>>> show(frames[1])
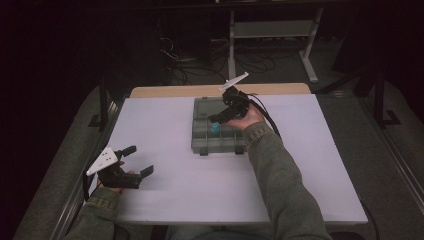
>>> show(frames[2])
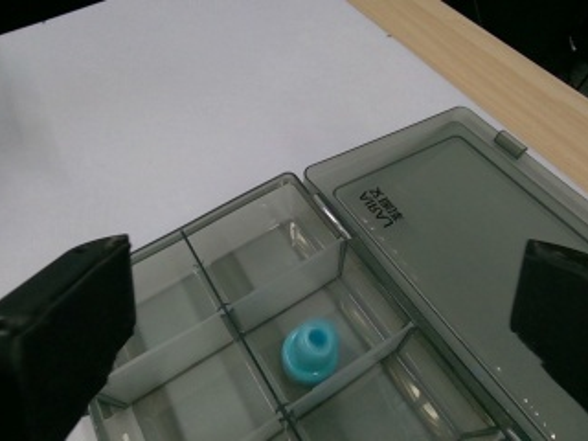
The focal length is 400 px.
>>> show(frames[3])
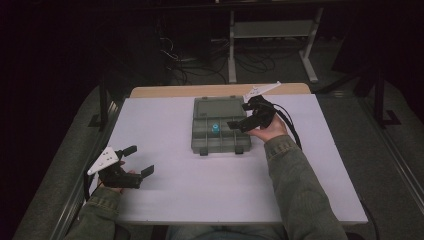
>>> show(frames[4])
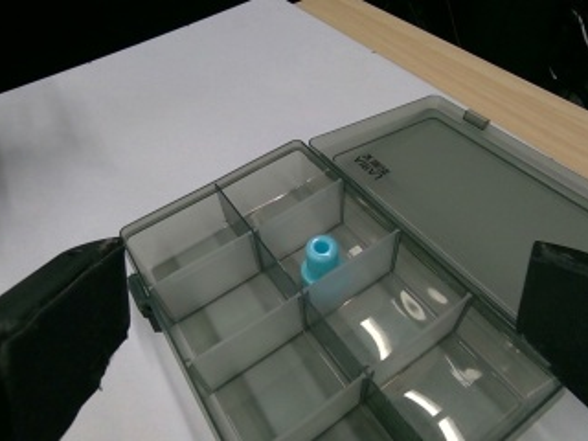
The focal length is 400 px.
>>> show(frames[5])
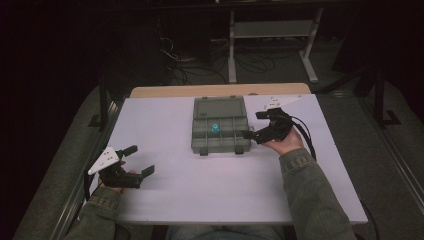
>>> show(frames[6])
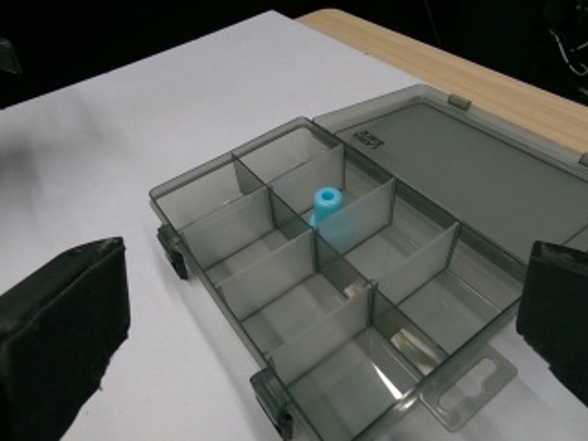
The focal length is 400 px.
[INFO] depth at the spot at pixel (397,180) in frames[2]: 9 inches
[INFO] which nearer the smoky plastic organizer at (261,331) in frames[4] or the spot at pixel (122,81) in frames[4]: the smoky plastic organizer at (261,331) in frames[4]
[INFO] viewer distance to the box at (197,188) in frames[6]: 11 inches
